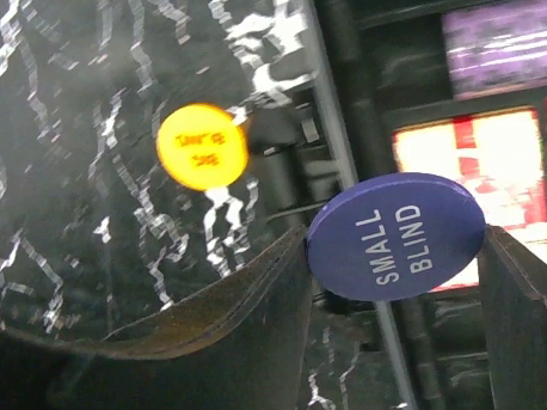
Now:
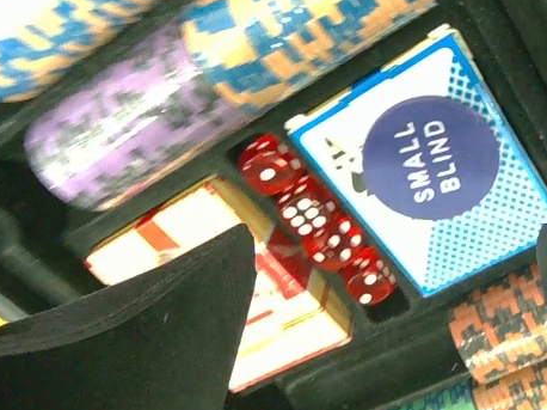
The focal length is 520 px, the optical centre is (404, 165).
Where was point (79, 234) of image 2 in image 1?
[394, 114]
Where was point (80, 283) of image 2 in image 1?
[387, 154]
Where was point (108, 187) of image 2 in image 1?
[487, 81]
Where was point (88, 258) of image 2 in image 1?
[398, 135]
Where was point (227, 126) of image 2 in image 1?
out of view
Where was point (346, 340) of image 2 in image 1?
out of view
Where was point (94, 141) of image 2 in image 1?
[510, 44]
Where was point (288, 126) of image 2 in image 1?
out of view
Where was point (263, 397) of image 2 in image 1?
[430, 308]
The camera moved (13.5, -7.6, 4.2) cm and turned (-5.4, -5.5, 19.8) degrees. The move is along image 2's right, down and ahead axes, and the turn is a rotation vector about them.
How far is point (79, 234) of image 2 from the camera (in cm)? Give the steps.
In image 1: (394, 114)
Lens distortion: small
With the camera's turn undone = (394, 114) rotated by (5.4, 5.5, -19.8) degrees = (418, 63)
Shift in x = 418 − 79 = 339 px
Pixels from centre = 418 − 404 = 14 px
Depth = (focal length × move right − pixels from centre × move ahead) ÷ shift = (520 × 13.5 − 14 × 4.2) ÷ 339 = (7020 − 58.8) ÷ 339 = 6961.2 ÷ 339 = 20.5 cm
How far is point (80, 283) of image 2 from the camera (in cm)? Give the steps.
In image 1: (387, 154)
Lens distortion: small
With the camera's turn undone = (387, 154) rotated by (5.4, 5.5, -19.8) degrees = (425, 104)
Shift in x = 425 − 80 = 345 px
Pixels from centre = 425 − 404 = 21 px
Depth = (focal length × move right − pixels from centre × move ahead) ÷ shift = (520 × 13.5 − 21 × 4.2) ÷ 345 = (7020 − 88.2) ÷ 345 = 6931.8 ÷ 345 = 20.1 cm
